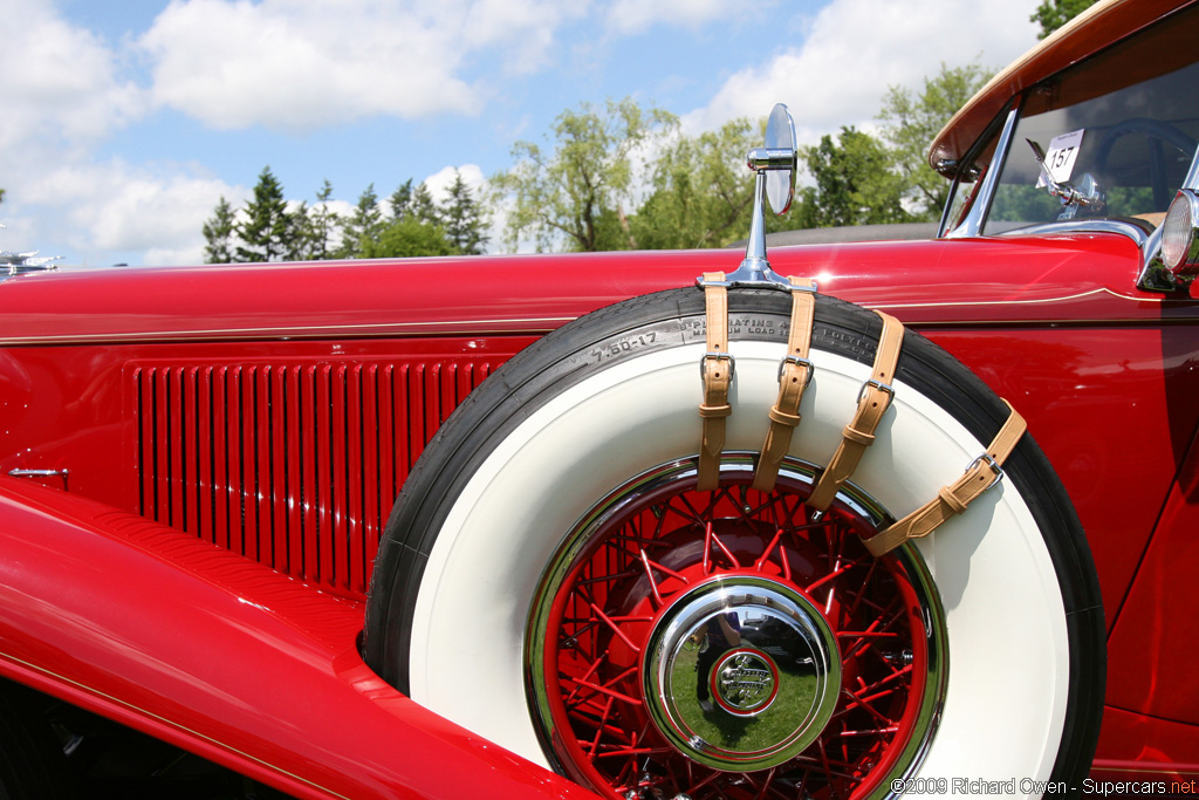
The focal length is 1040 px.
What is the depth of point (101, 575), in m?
1.09
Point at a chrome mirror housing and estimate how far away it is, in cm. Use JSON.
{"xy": [778, 192], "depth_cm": 123.1}
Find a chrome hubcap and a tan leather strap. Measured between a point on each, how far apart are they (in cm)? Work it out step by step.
Chrome hubcap: pixel (740, 672), depth ≈ 109.4 cm
Tan leather strap: pixel (714, 378), depth ≈ 108.2 cm
Gap across the image ≈ 31.2 cm
Depth gap = 109.4 − 108.2 = 1.2 cm
Straight-line distance = √(gap across the image² + depth gap²) = √(31.2² + 1.2²) = 31.2 cm
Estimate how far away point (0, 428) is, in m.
1.45
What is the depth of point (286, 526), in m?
1.41
